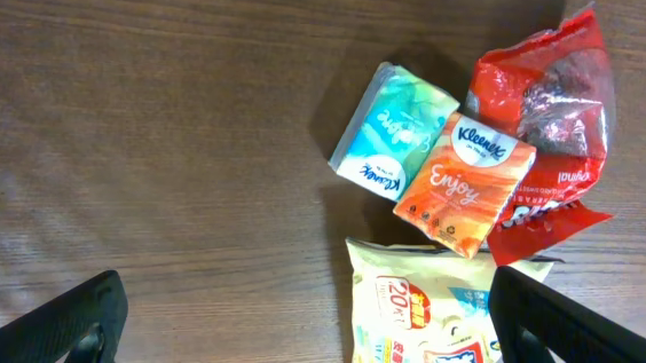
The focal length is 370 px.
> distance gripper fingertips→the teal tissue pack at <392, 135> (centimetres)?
14.8 centimetres
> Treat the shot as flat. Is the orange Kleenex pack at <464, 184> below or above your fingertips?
above
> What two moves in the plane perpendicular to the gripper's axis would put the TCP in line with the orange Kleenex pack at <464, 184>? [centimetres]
right 9.1 centimetres; down 3.8 centimetres
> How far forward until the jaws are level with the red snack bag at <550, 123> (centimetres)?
14.3 centimetres
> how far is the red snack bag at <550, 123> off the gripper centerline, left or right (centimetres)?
right 14.8 centimetres
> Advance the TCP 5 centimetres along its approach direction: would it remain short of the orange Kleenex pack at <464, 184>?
yes
